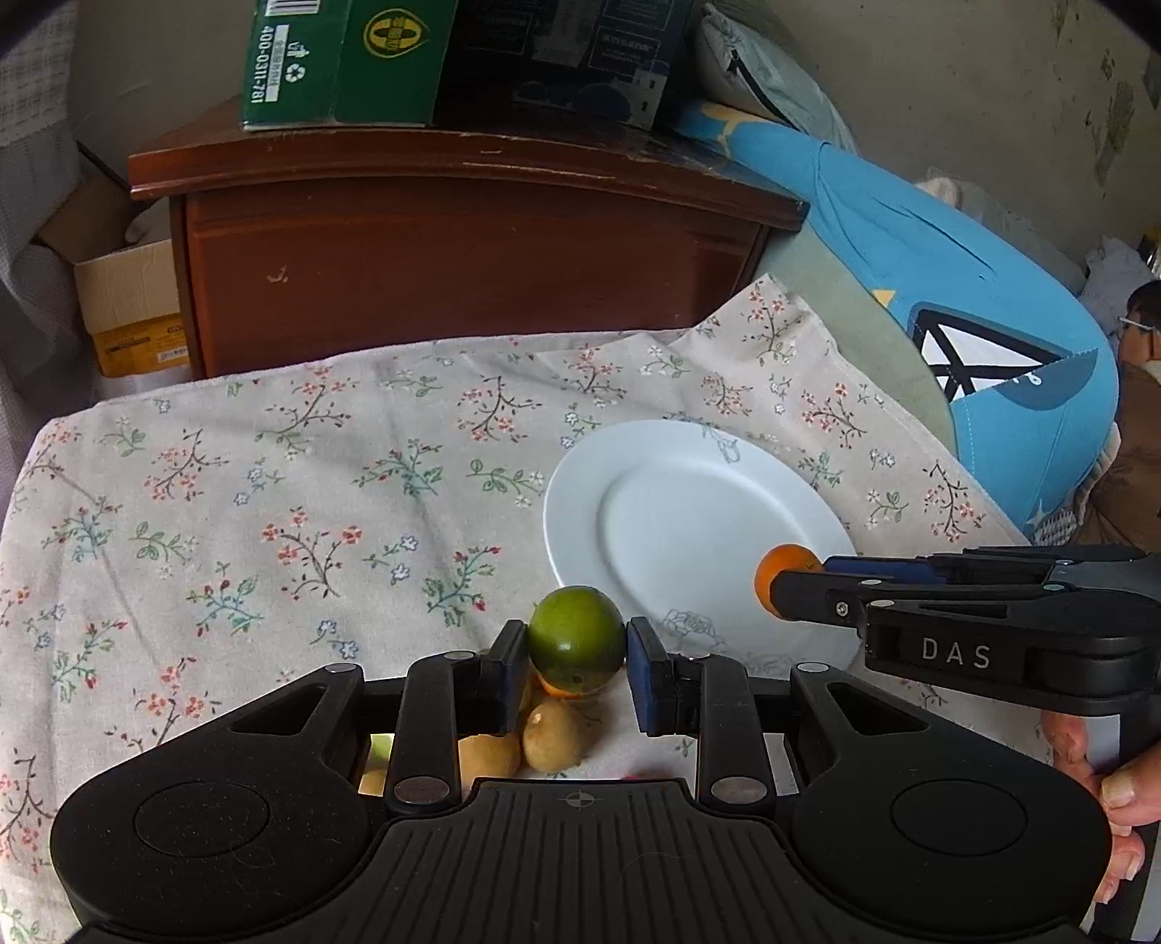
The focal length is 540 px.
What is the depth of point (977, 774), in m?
0.053
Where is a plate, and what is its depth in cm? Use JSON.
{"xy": [662, 515], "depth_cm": 32.1}
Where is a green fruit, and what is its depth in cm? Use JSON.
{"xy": [574, 627], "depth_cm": 14.0}
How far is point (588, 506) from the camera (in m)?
0.305
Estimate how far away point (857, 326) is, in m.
0.362
